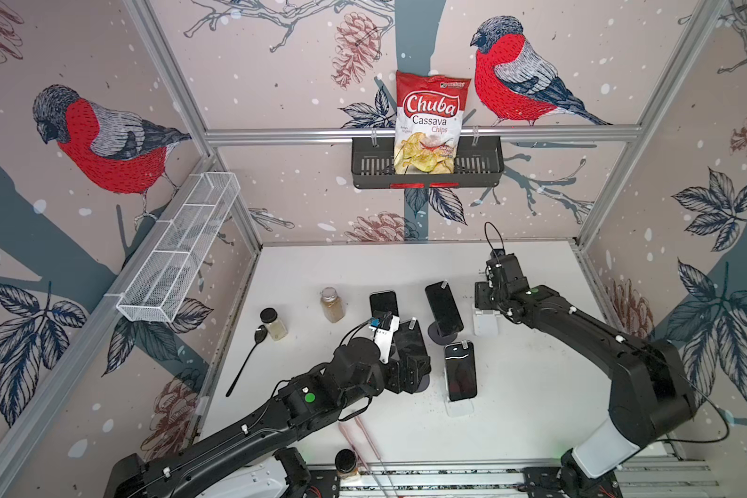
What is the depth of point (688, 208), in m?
0.797
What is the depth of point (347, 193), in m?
1.133
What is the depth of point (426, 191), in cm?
113.6
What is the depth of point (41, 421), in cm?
49.8
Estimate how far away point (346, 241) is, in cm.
126.7
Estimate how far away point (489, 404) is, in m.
0.871
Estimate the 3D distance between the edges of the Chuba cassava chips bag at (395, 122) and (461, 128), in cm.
16.7
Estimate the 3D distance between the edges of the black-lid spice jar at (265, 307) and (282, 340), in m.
0.109
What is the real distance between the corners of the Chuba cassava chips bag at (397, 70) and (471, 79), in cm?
18.5
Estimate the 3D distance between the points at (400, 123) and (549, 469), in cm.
88.9
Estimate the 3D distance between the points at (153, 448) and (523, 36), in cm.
127.4
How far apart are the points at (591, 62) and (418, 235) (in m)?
0.701
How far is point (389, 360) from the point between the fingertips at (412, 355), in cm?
10.3
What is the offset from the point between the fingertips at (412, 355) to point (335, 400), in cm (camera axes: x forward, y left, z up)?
-18.4, 12.8, -2.8
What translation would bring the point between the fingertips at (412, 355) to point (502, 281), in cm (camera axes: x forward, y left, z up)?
-1.3, -18.9, 15.7
